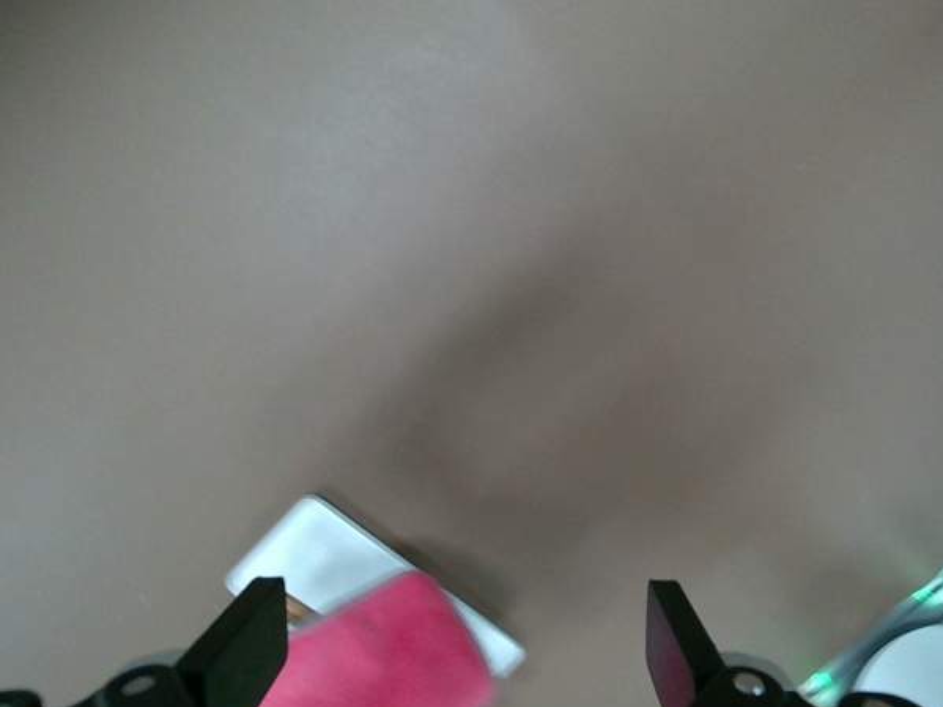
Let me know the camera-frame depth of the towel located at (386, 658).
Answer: Its depth is about 40.3 centimeters.
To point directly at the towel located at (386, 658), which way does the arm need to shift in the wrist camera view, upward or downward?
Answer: I'd say down.
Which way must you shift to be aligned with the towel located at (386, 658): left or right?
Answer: Left, that's it.
